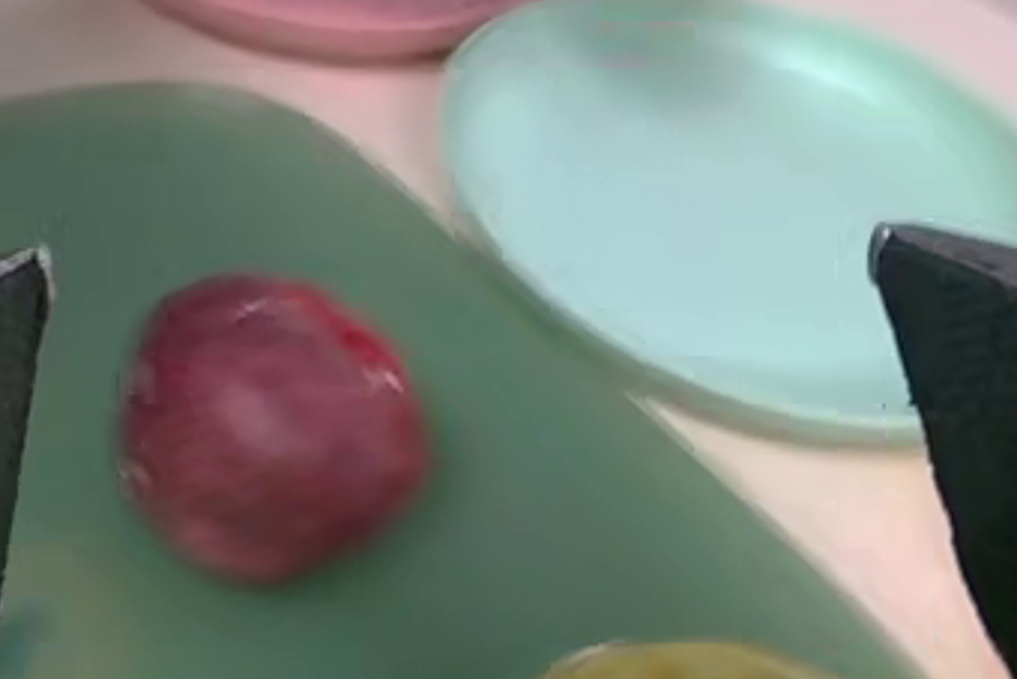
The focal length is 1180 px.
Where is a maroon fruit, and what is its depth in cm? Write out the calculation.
Location: (276, 429)
Opposite edges: (195, 284), (331, 557)
Size in the image = √((331 − 195)² + (557 − 284)²) = 305 px
Physical size ≈ 5.9 cm
Depth = focal length × physical size / size in the image = 1180 × 5.9 / 305 = 22.8 cm
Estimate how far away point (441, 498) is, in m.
0.26
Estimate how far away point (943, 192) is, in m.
0.37
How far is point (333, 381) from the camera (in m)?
0.22
